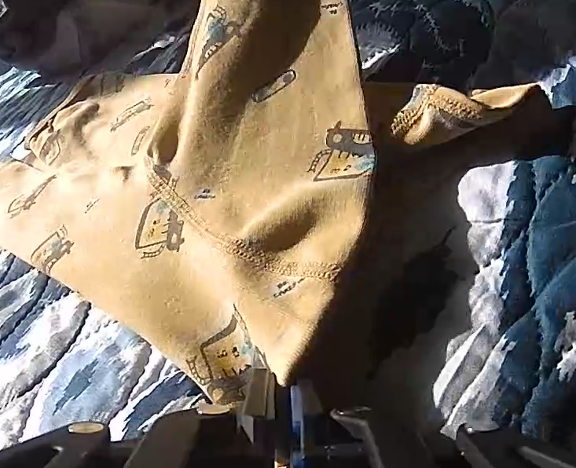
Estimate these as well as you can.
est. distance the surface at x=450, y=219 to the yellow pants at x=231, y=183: 8cm.
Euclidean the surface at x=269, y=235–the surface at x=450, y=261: 6cm.
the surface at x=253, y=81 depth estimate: 21cm.
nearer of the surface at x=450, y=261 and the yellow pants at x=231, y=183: The surface at x=450, y=261.
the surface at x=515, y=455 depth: 8cm.
